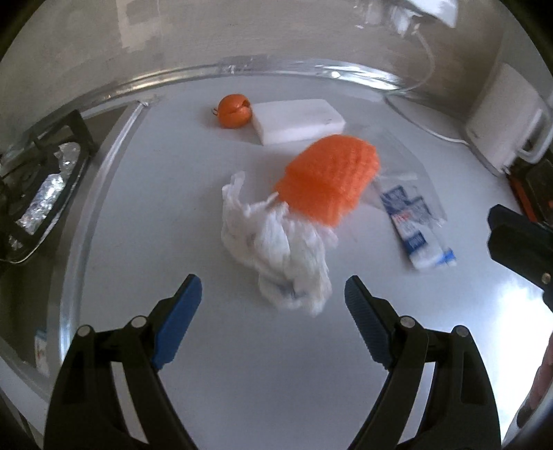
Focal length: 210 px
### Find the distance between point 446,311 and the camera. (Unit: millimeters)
Around 132 mm.

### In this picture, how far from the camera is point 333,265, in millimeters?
Around 151 mm.

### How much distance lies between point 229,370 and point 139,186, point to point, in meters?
Around 0.178 m.

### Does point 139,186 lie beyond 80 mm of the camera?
Yes.

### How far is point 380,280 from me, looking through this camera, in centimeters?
Around 14.6 cm.

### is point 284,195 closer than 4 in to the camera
No.

